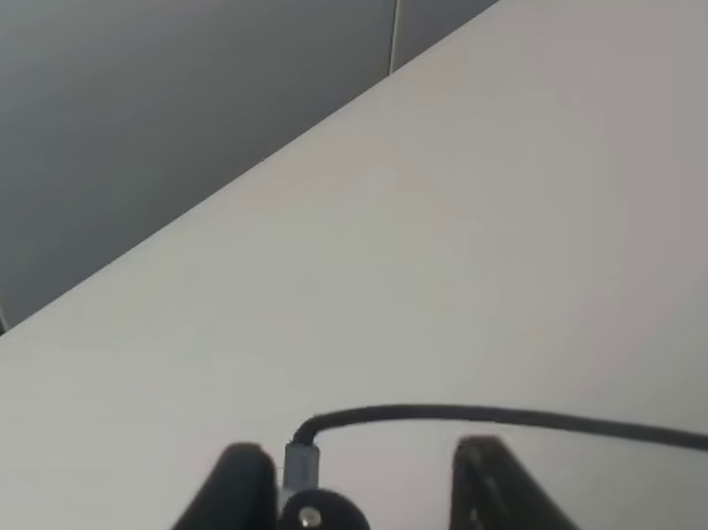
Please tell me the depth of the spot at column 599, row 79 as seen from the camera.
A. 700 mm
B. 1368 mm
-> A.
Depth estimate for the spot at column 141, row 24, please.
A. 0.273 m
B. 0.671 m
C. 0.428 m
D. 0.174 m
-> B.
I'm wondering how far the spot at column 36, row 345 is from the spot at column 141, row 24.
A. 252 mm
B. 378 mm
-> A.
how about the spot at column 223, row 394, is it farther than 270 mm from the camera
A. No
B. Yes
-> B.
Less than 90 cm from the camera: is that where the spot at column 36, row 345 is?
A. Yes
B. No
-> A.
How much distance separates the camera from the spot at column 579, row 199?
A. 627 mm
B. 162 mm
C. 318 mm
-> A.
